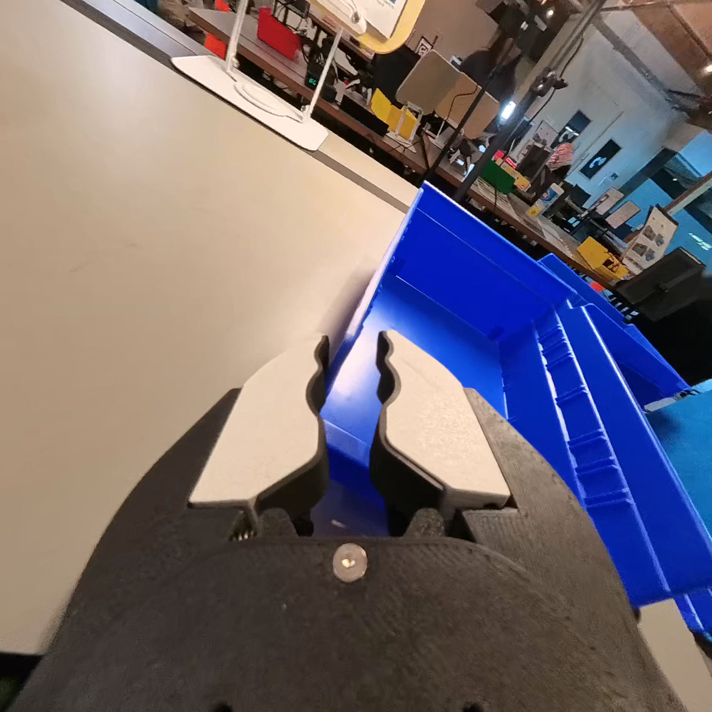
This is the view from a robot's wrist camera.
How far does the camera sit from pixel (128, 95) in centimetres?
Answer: 32.9
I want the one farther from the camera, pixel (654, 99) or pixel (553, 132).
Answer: pixel (654, 99)
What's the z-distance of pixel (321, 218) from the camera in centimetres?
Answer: 37.7
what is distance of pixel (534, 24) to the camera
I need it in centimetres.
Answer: 117.0
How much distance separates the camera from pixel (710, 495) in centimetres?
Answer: 48.1
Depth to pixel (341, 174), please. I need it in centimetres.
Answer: 49.4
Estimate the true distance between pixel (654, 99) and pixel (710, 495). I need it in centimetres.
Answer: 761.5
